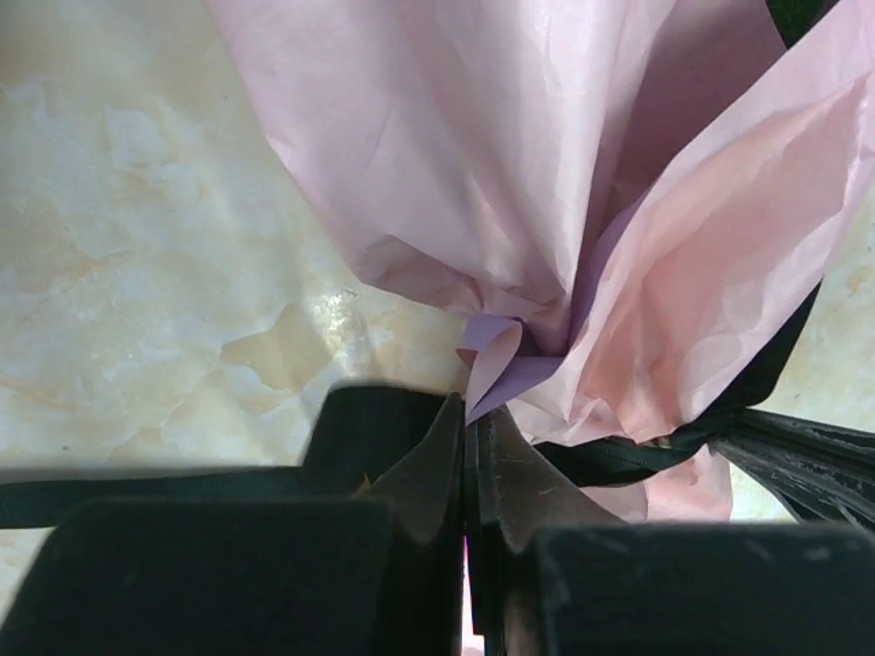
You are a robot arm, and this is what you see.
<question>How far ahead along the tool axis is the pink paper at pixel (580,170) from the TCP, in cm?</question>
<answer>around 1.2 centimeters</answer>
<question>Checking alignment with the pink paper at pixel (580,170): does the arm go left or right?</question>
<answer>right</answer>
